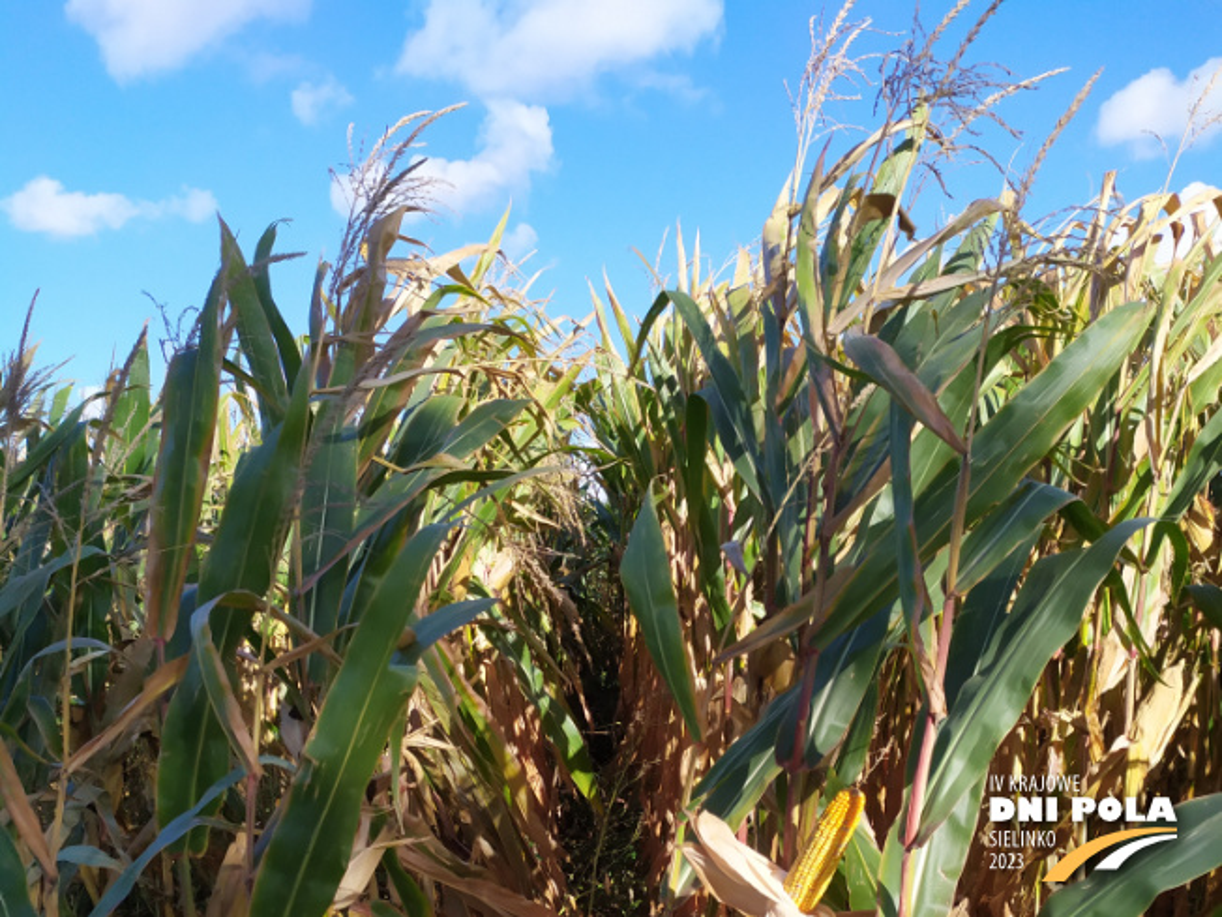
Operator: Tell me the distance from the viewpoint to the yellow corn cob at (x=825, y=850).
Robot: ~1.59 meters.
Operator: Roughly how far is the yellow corn cob at (x=825, y=850) from the green leaf at (x=218, y=578) in the actual scene?
Robot: ~0.78 meters.
